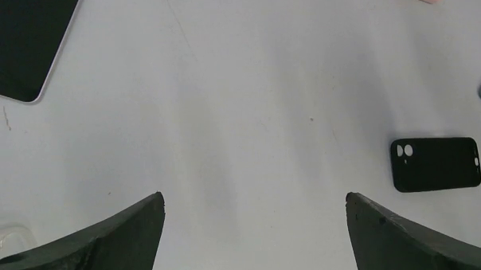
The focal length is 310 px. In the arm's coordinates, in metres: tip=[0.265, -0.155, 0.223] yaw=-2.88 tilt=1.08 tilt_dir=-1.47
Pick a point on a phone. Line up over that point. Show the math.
Phone: at (32, 35)
Going straight down, the gripper lands at: (203, 212)
Gap right in the picture ≈ -0.183 m
Gap up in the picture ≈ 0.182 m
Picture right, in the arm's axes = (cos(yaw), sin(yaw)) = (cos(-2.88), sin(-2.88)) = (-0.966, -0.259)
Picture up, in the arm's axes = (-sin(yaw), cos(yaw)) = (0.259, -0.966)
Move = gap right × picture right + gap up × picture up = -0.183 × (-0.966, -0.259) + 0.182 × (0.259, -0.966) = (0.224, -0.128) m
Goal = tip + move = (0.265, -0.155) + (0.224, -0.128) = (0.489, -0.283) m
Length of the move = √(0.224² + (-0.128)²) = 0.258 m
Already lined up (within 0.02 m)? 0.258 ≥ 0.02, so no
